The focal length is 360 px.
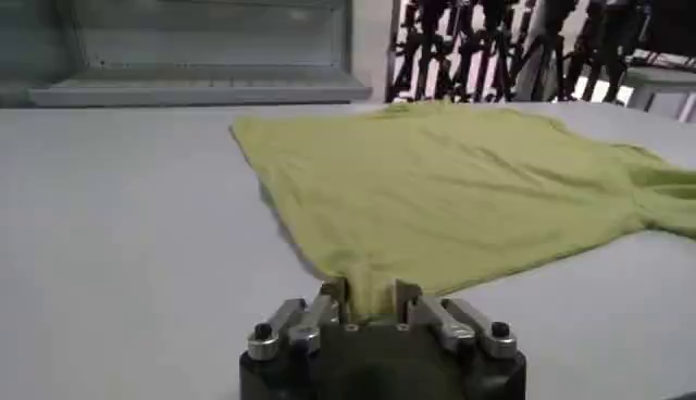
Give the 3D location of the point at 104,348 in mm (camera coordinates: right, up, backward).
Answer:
(-126, -74, -183)

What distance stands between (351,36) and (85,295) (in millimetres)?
1337

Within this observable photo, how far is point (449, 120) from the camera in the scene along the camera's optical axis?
0.601 meters

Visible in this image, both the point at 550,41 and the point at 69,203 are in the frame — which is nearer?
the point at 69,203

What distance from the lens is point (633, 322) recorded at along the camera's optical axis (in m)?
0.219

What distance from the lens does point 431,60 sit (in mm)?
1246

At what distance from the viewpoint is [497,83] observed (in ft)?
4.946

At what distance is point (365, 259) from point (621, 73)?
5.397 feet

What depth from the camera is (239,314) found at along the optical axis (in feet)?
0.683

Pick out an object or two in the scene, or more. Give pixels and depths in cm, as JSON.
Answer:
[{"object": "shirt", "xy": [457, 184], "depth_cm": 38.3}]

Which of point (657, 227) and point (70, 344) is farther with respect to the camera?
point (657, 227)

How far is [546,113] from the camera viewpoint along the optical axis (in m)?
0.694

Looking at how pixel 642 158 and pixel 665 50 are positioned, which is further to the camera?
pixel 665 50

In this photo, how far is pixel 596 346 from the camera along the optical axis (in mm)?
201

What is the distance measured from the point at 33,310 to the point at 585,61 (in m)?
1.699

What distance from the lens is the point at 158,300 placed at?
0.703ft

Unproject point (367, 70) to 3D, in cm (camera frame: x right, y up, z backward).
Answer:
(7.2, 54.1, -144.1)

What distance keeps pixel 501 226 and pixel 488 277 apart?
2.98 inches
